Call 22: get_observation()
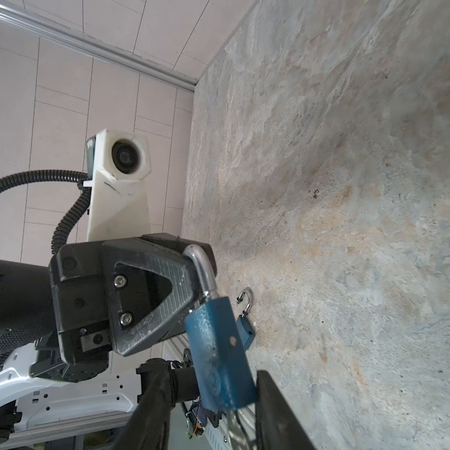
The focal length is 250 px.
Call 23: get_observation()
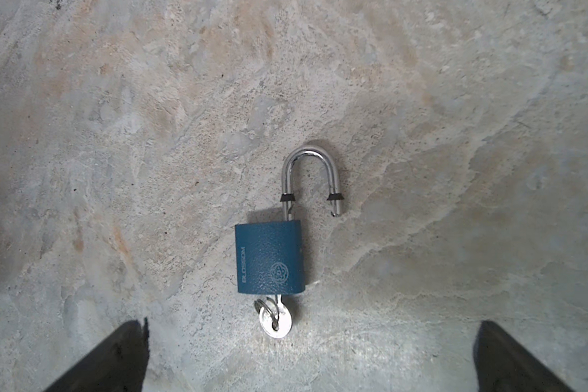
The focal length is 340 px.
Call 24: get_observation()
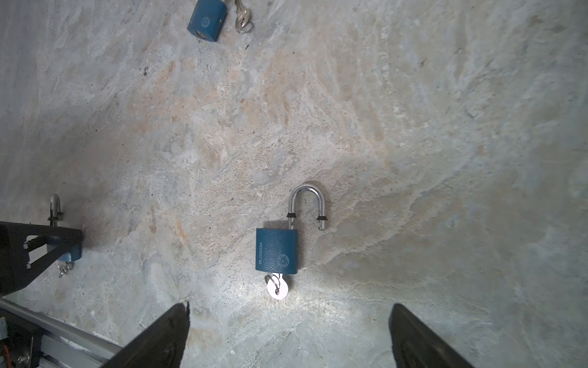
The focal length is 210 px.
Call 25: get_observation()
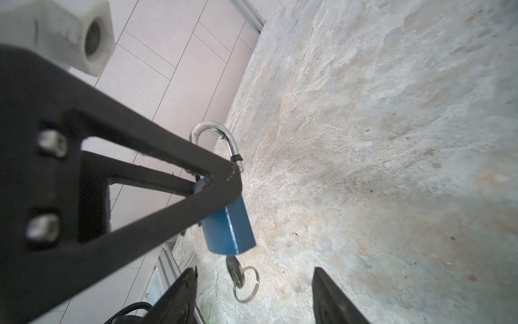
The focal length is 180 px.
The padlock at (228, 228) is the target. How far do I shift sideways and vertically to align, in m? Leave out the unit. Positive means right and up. -0.009, +0.028
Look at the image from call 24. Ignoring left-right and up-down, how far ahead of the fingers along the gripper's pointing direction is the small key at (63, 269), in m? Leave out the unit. 0.169
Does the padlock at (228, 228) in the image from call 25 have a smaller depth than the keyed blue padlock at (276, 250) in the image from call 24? Yes
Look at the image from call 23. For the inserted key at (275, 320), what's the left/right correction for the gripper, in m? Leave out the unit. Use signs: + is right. -0.012
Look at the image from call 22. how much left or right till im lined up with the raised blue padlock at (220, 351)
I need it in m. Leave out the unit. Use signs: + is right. +0.006
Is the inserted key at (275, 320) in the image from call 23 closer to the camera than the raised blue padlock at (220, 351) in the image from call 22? No
